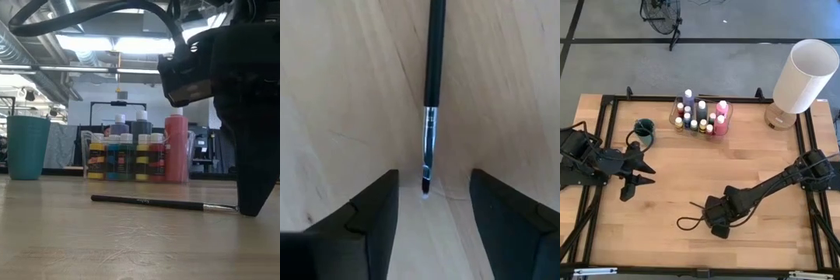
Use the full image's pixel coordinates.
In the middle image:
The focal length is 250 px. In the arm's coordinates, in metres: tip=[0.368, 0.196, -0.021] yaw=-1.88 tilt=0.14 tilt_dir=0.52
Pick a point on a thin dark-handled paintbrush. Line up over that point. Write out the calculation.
Thin dark-handled paintbrush: at (434, 70)
Going straight down, the gripper lands at: (438, 181)
Error right in the picture ~ -0.002 m
Error up in the picture ~ 0.047 m
Picture right, in the arm's axes = (cos(yaw), sin(yaw)) = (cos(-1.88), sin(-1.88)) = (-0.304, -0.953)
Picture up, in the arm's axes = (-sin(yaw), cos(yaw)) = (0.953, -0.304)
Move = error right * picture right + error up * picture up = -0.002 * (-0.304, -0.953) + 0.047 * (0.953, -0.304) = (0.045, -0.012) m
New position = tip + move = (0.368, 0.196) + (0.045, -0.012) = (0.413, 0.184) m
Distance to move = sqrt(0.045**2 + (-0.012)**2) = 0.047 m
Lined up before moving (within 0.02 m)? 0.047 >= 0.02, so no
